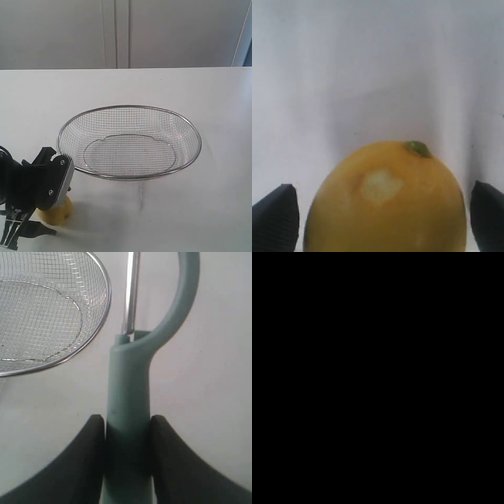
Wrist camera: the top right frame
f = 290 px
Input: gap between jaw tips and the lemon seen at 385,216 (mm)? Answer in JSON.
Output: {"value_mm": 36}
